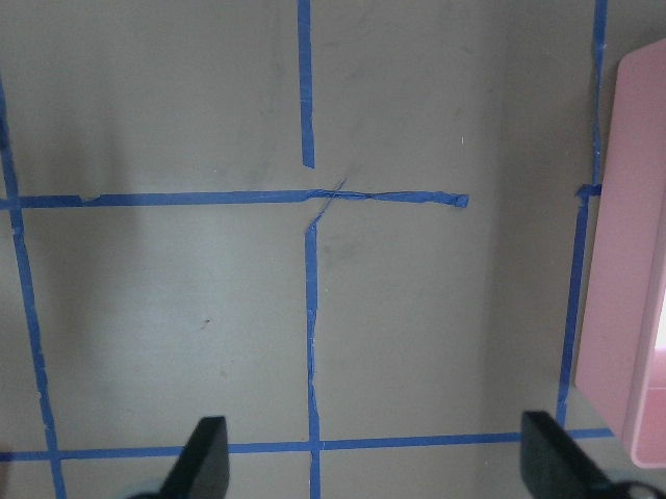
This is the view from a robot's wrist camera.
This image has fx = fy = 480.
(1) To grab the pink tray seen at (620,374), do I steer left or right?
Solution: right
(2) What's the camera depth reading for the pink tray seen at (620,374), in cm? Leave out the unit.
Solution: 38.0
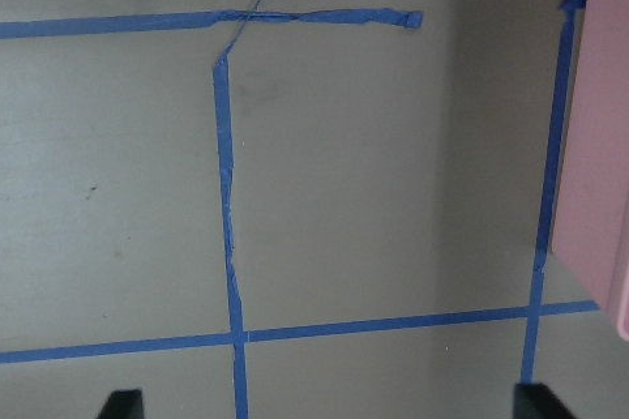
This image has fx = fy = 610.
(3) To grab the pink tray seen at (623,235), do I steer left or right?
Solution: right
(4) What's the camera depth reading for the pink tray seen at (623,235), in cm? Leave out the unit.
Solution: 37.2
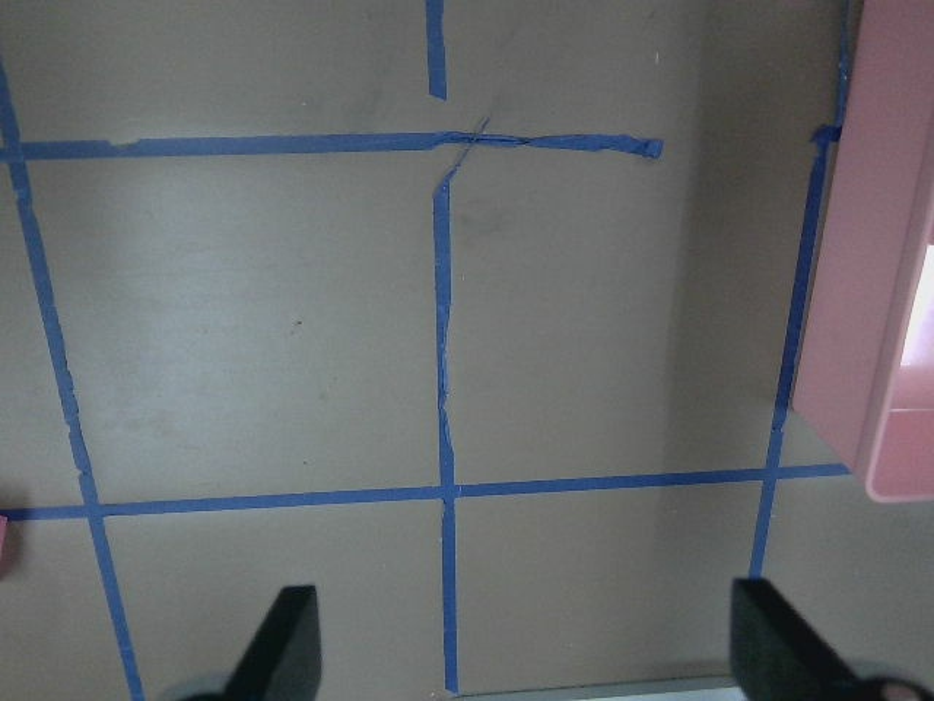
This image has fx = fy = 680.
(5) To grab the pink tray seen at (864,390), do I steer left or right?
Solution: right
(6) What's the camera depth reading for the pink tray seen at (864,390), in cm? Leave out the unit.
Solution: 39.4
